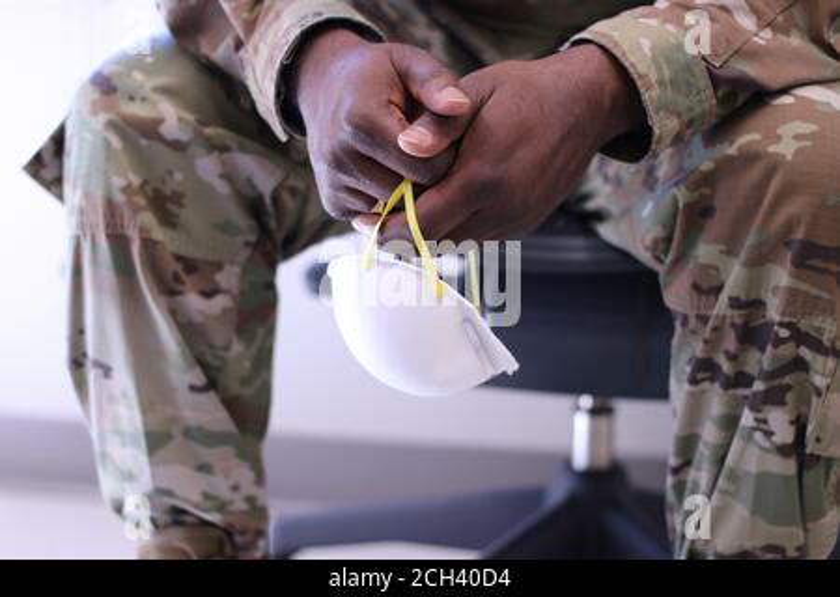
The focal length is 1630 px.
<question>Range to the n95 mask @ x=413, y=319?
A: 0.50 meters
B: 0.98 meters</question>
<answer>B</answer>
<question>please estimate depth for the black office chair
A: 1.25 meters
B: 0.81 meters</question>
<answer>A</answer>
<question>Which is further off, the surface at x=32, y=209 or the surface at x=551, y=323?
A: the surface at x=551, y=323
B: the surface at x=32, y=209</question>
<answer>B</answer>
